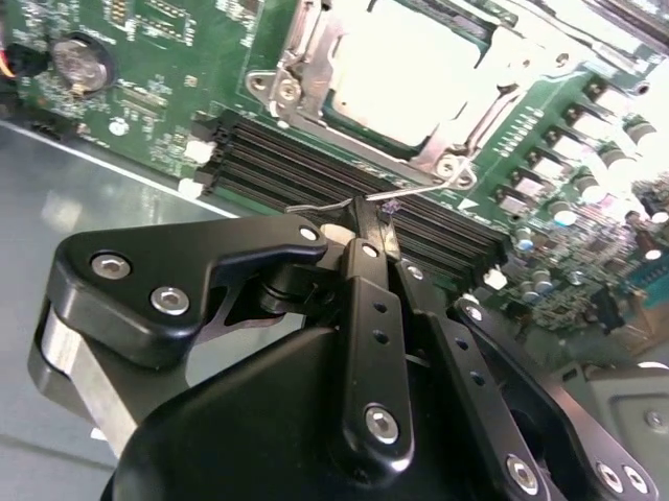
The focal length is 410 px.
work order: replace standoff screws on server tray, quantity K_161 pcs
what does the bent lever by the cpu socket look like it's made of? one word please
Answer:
metal
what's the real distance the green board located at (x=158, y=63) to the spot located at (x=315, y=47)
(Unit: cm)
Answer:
6.5 cm
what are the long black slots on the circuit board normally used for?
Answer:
they hold the computer's memory modules.
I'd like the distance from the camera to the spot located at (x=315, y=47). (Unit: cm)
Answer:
14.3 cm
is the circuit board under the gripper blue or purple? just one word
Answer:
green
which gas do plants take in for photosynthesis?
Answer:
carbon dioxide
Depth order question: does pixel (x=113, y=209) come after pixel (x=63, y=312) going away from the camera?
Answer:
Yes
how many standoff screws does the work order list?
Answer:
K_161 pcs
